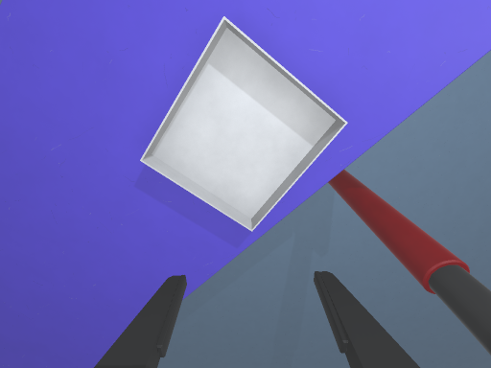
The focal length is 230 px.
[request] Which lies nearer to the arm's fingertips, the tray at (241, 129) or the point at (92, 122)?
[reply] the tray at (241, 129)
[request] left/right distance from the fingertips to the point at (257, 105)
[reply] 1.8 cm to the right
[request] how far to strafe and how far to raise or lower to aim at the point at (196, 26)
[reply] 6.9 cm to the left / 15.4 cm up
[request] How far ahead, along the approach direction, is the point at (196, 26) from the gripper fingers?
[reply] ~30.5 cm
